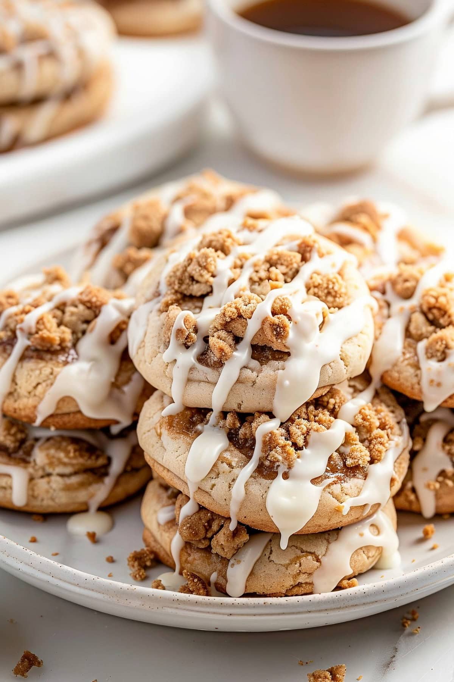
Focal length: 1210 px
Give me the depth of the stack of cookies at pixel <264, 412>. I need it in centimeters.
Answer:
38.2
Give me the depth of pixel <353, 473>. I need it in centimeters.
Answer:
38.4
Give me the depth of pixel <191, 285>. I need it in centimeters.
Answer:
39.8
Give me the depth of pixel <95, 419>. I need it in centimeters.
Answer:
41.7
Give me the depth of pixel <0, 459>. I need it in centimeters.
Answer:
42.0
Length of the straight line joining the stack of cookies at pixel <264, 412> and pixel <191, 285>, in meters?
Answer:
0.050
